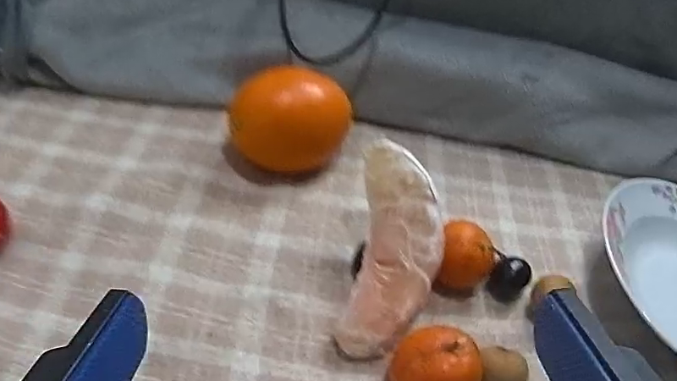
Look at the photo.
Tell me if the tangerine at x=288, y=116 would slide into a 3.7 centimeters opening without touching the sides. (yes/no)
No.
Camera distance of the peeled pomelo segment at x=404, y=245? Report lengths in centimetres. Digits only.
25
